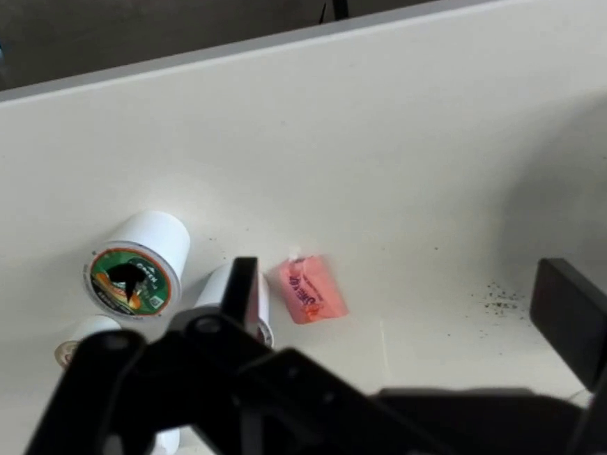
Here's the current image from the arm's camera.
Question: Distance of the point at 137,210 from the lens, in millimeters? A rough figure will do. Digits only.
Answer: 282

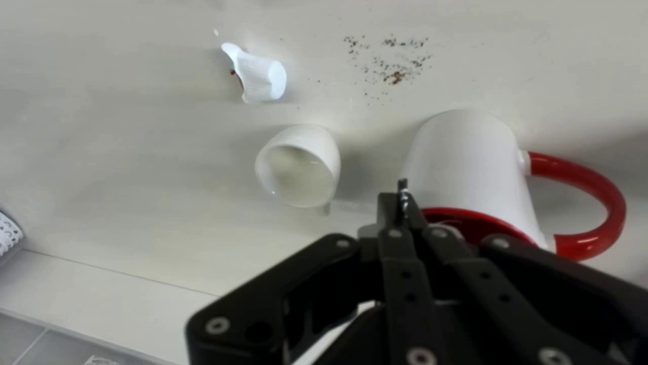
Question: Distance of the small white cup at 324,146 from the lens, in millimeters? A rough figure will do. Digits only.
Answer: 267

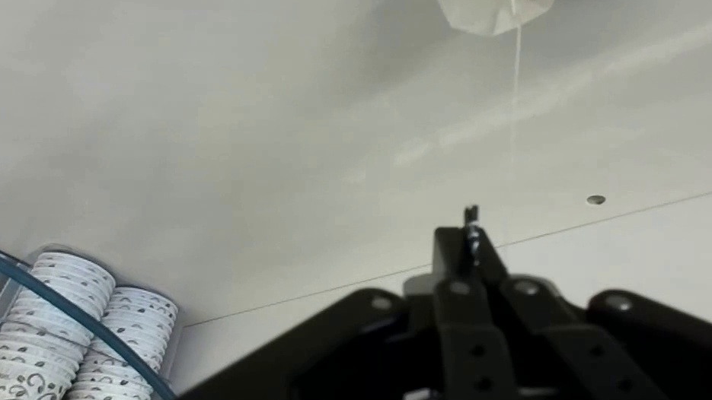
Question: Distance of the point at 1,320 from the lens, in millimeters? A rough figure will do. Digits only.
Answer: 575

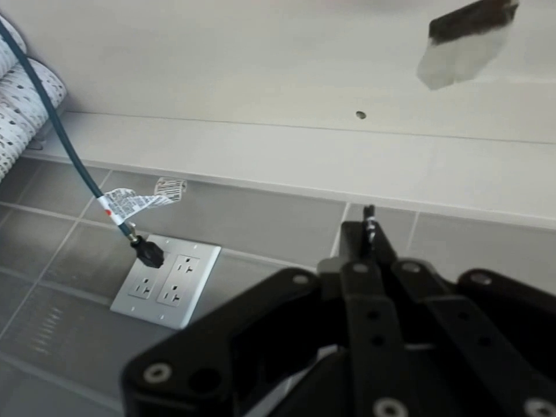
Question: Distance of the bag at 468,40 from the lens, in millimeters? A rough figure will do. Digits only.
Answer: 418

